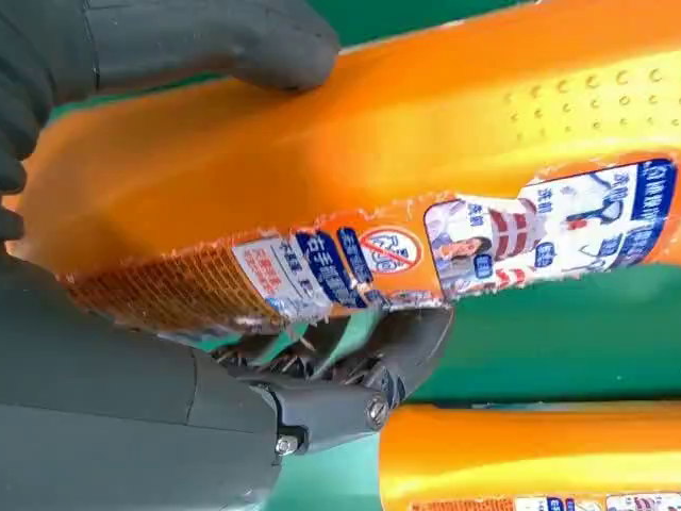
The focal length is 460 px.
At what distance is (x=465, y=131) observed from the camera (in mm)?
116

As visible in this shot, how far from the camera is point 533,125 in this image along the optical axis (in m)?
0.113

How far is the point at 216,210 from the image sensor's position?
0.132 m

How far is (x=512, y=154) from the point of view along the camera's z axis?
0.115 metres

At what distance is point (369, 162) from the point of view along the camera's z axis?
121mm

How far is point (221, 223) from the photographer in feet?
0.433

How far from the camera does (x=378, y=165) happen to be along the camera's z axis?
121 mm

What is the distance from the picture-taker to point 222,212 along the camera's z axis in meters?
0.132

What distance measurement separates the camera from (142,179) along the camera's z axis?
132 mm
